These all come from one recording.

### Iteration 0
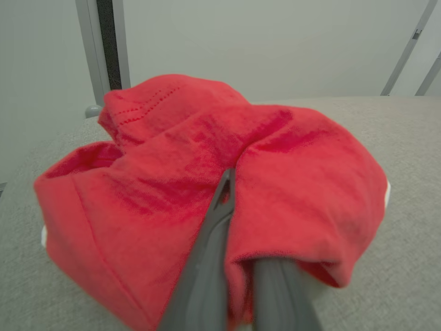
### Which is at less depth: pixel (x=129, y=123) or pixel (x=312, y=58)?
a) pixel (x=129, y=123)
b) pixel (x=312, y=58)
a

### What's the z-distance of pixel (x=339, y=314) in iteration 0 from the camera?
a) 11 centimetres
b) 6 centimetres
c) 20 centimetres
a


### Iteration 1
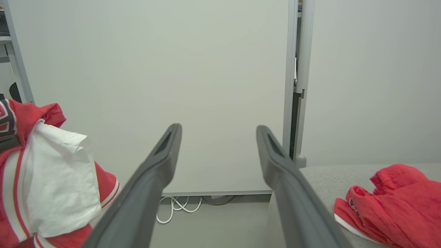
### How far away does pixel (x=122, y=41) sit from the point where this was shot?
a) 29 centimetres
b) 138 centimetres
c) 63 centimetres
c

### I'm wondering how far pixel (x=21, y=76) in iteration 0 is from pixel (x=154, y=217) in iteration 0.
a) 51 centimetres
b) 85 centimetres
a

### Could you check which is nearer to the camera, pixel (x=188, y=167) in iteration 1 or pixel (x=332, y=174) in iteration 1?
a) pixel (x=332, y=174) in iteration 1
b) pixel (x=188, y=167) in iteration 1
a

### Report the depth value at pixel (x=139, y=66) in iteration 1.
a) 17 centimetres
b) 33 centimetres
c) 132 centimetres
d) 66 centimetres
d

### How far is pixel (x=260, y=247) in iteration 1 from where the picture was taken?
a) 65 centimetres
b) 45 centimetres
a

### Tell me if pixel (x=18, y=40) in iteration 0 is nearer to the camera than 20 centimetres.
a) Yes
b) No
b

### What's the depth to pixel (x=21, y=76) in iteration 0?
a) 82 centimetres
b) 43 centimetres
b

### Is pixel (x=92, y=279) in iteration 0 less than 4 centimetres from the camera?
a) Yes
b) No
b

